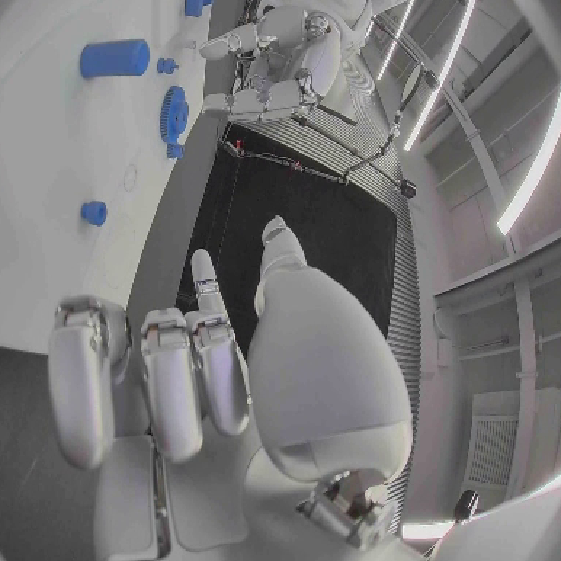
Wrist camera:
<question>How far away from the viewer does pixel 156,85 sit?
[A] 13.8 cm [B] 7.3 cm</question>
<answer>A</answer>
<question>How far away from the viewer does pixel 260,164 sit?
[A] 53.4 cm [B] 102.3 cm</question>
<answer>B</answer>
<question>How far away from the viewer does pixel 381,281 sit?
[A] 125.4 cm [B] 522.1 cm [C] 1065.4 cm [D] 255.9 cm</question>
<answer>A</answer>
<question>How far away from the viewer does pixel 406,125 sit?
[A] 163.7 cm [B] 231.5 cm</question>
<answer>B</answer>
